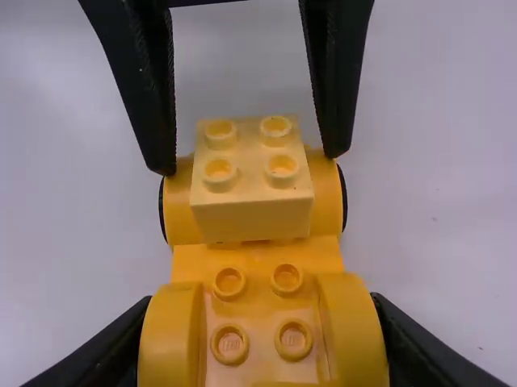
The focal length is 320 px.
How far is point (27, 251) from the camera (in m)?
0.12
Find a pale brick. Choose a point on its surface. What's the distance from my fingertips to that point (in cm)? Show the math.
Where the fingertips would meet: pixel (261, 313), depth ≈ 9.5 cm
Pale brick: pixel (252, 181), depth ≈ 8.6 cm
Forward = object depth − fingertip depth = 8.6 − 9.5 = -0.9 cm
Right of the fingertips ≈ -0.3 cm
Down from the fingertips ≈ -3.9 cm
Distance = √(forward² + right² + down²) = √((-0.9)² + (-0.3)² + (-3.9)²) = 4.0 cm
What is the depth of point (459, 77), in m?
0.18
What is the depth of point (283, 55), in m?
0.20
